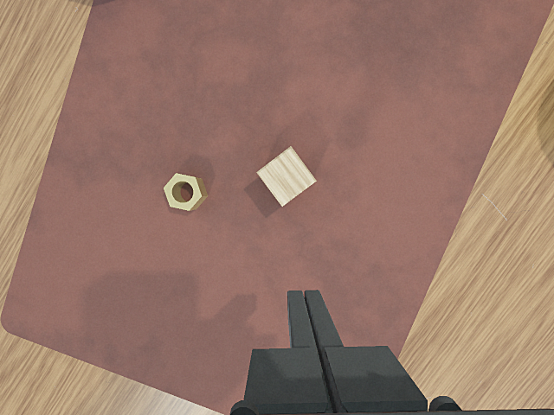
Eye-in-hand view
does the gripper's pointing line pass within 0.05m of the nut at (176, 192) no
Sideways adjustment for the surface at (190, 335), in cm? 8.7cm left or so.
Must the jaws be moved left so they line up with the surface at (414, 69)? no
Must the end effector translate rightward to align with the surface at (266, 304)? no
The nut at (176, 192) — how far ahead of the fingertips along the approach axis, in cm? 7.1cm.
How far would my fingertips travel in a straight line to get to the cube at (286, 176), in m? Around 0.078m to the cube at (286, 176).
